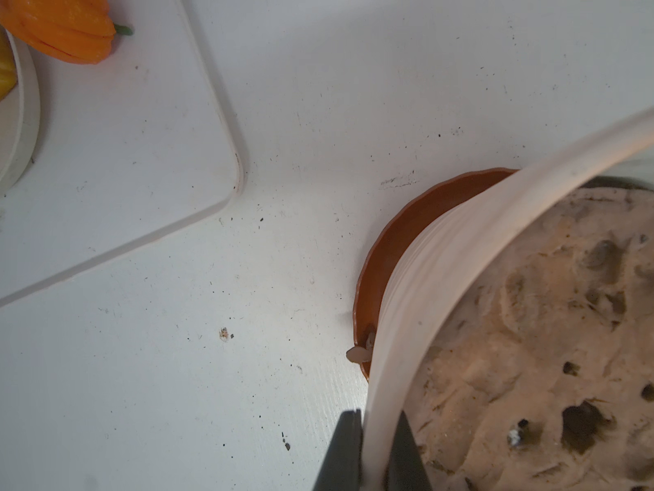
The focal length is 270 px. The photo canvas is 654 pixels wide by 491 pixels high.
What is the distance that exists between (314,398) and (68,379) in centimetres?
22.2

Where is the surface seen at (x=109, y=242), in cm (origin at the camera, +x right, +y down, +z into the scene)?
(-18.2, -0.2, 24.7)

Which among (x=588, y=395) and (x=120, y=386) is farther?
(x=120, y=386)

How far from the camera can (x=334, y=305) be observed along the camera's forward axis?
0.706 feet

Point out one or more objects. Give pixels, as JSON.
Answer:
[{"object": "ceramic pot", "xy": [427, 264]}]

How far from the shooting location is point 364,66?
20.5 cm

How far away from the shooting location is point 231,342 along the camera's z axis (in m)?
0.232

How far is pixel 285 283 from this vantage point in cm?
22.2

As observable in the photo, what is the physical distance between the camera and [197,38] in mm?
227

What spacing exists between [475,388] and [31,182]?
1.174 feet

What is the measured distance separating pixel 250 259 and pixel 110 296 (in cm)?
12.9

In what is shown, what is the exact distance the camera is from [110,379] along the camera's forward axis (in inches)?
9.94

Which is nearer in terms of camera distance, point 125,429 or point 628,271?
point 628,271

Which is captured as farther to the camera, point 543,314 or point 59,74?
point 59,74

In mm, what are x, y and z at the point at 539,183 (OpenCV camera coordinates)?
(49, -13, 60)

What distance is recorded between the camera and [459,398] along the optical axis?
103 mm

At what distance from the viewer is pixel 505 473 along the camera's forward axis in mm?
100

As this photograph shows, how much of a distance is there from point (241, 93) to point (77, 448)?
1.075 feet
